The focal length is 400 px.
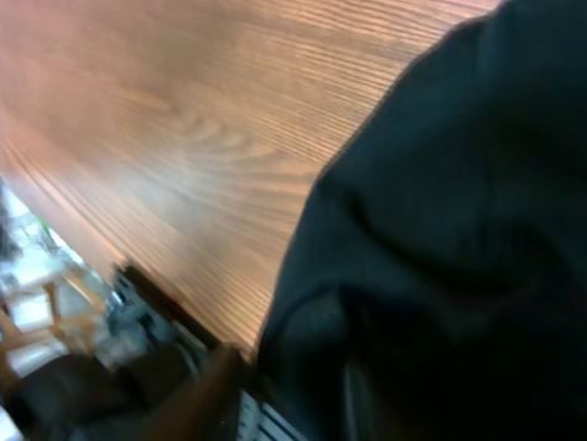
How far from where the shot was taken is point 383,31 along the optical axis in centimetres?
24.0

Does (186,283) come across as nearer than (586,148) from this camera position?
No

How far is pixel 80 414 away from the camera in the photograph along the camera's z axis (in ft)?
0.918

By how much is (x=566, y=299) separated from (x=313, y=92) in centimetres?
19.4

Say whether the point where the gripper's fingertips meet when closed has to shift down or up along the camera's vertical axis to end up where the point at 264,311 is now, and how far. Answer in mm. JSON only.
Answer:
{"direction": "down", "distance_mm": 45}

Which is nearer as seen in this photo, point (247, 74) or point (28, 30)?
point (247, 74)

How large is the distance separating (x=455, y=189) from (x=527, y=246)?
0.131 feet

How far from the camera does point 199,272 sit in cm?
39.3

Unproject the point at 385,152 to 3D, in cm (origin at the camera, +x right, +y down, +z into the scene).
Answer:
(4.4, -3.2, 18.8)

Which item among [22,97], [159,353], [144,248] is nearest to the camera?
[159,353]

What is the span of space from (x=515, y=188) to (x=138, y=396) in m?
0.323

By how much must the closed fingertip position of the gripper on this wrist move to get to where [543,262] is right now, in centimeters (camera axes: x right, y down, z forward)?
(11.0, -1.6, 7.8)

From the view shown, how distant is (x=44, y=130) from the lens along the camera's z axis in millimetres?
551

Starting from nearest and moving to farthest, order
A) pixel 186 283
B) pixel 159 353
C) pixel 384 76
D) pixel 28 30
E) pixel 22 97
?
pixel 384 76 → pixel 159 353 → pixel 186 283 → pixel 28 30 → pixel 22 97

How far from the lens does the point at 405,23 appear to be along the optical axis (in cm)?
23.1

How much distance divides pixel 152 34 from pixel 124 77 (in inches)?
2.56

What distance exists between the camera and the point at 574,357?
0.548ft

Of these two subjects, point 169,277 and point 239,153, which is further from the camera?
point 169,277

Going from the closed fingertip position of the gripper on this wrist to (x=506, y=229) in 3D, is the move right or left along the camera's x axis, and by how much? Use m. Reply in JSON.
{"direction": "right", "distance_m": 0.095}

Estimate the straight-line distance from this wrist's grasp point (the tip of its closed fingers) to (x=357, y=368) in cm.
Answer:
2.0

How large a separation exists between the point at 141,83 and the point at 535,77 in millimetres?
349

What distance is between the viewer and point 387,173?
0.184 metres

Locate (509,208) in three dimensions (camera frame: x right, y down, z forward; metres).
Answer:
(0.096, -0.005, 0.175)

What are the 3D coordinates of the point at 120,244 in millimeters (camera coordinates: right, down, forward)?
(-210, 29, 480)

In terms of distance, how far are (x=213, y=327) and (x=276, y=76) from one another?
0.807 feet

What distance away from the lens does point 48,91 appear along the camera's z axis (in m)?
0.523

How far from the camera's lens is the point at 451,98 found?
186 millimetres
